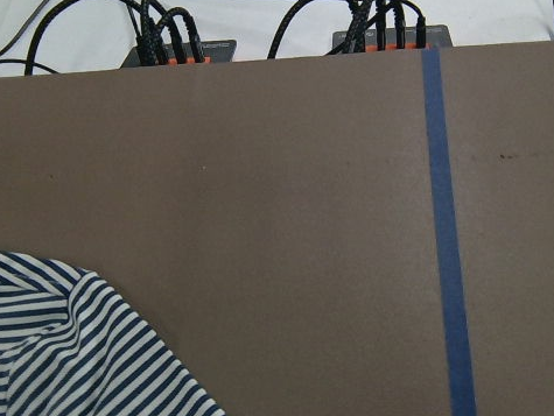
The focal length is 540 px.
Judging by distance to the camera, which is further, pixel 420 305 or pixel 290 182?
pixel 290 182

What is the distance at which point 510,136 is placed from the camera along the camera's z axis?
0.925ft

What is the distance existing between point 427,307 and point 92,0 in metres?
0.472

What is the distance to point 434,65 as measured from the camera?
312 mm

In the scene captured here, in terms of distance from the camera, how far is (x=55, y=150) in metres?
0.321

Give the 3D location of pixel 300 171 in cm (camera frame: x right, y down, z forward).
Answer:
(1.3, -1.9, 29.0)

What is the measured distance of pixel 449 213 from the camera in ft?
0.871

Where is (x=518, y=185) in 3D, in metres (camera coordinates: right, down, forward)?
(0.121, -0.011, 0.268)

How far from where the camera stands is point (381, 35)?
0.406 meters

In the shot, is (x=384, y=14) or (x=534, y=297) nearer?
(x=534, y=297)

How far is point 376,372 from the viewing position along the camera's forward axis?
0.765ft

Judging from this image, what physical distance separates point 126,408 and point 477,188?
0.648 feet

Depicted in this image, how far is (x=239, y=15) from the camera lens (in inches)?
20.09

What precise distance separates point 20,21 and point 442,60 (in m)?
0.437

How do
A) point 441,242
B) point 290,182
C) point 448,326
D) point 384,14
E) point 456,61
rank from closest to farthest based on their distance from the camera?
point 448,326 → point 441,242 → point 290,182 → point 456,61 → point 384,14

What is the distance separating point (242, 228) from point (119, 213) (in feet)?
0.227

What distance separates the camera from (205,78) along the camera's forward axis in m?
0.333

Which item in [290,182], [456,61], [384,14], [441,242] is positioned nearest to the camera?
[441,242]

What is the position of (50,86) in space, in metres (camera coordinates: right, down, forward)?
(-0.143, -0.076, 0.348)

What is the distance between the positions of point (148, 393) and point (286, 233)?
9.9cm

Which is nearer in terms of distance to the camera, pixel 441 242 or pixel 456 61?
pixel 441 242

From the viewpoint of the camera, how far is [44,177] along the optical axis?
31.3 centimetres

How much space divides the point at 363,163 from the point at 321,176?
0.023m
